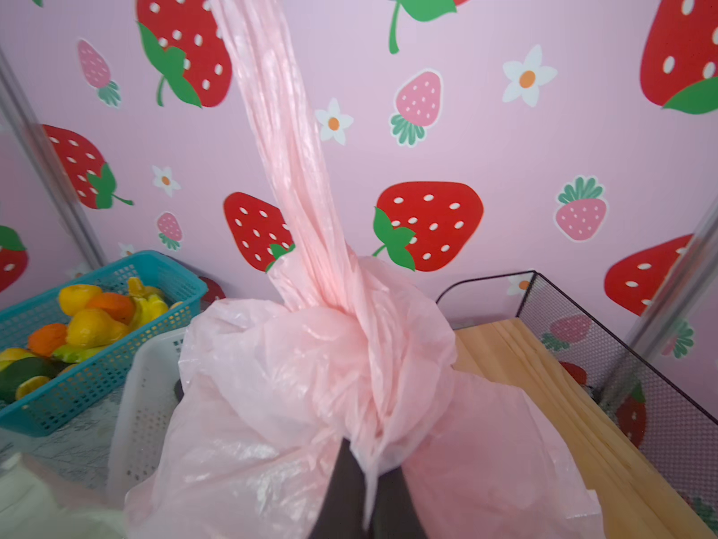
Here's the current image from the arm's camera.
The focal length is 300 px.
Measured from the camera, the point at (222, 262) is 70.6cm away.
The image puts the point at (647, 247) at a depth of 43.8cm.
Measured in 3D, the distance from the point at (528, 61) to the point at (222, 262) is 66.8cm.
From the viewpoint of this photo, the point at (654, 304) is 47.0cm away.
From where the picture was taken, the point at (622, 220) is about 42.9cm away.
